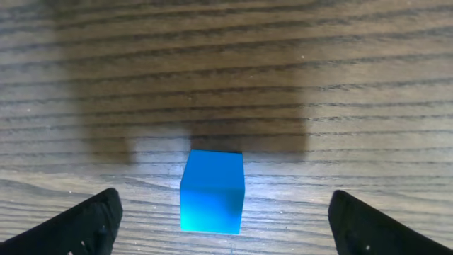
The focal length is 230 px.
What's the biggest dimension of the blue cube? 3.6 centimetres
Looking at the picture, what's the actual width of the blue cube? 2.6 centimetres
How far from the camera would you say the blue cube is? 9.2 centimetres
